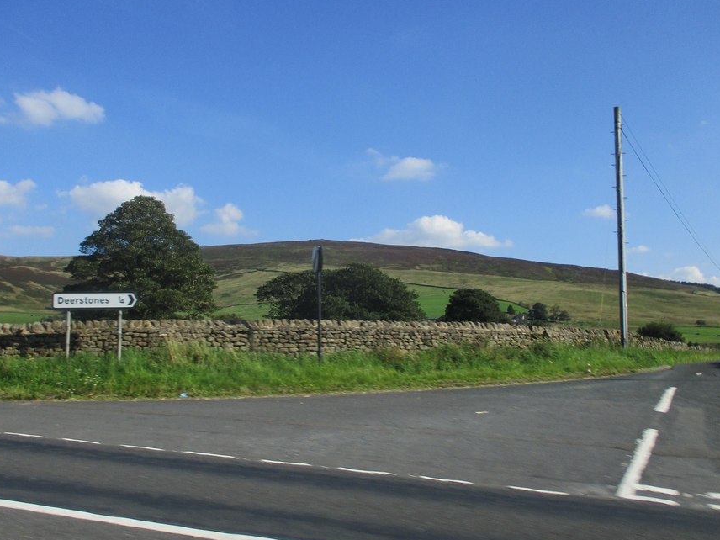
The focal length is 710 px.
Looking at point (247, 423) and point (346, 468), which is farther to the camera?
point (247, 423)

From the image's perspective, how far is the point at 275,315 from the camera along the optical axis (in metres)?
46.2

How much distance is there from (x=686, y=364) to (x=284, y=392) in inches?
852

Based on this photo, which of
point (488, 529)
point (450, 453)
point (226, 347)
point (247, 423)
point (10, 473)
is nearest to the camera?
point (488, 529)

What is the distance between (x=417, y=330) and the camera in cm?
2056

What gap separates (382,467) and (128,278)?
3540cm

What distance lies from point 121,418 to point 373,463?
4.53 meters

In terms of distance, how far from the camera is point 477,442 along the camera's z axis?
819 cm

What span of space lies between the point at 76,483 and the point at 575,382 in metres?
13.1

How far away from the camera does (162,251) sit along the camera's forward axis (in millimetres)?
40711

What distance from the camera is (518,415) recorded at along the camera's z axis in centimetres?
1036

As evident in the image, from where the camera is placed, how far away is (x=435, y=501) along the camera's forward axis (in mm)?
5524

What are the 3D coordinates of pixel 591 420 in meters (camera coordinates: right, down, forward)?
(3.25, 2.12, 10.06)

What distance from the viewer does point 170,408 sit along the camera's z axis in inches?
438

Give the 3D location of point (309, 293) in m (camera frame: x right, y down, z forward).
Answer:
(-3.32, 1.59, 46.75)

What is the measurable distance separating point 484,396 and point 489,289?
192 ft

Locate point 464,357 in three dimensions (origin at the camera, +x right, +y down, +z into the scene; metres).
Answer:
(2.77, 2.30, 18.83)

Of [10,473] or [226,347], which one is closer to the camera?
[10,473]

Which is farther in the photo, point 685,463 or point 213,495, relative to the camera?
point 685,463

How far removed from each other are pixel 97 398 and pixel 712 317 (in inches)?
2834

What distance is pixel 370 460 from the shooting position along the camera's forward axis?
23.3ft

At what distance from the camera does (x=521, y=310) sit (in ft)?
188

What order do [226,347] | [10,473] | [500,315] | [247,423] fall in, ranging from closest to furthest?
1. [10,473]
2. [247,423]
3. [226,347]
4. [500,315]
